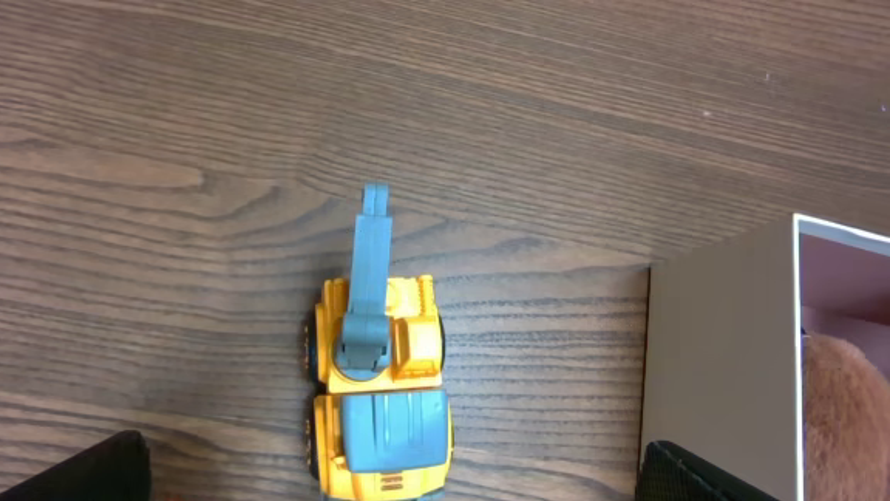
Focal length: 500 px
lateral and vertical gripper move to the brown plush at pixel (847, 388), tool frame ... right by 7.4 inches / down by 2.4 inches
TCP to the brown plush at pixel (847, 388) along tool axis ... 3.8 inches
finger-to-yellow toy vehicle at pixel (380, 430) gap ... 3.6 inches
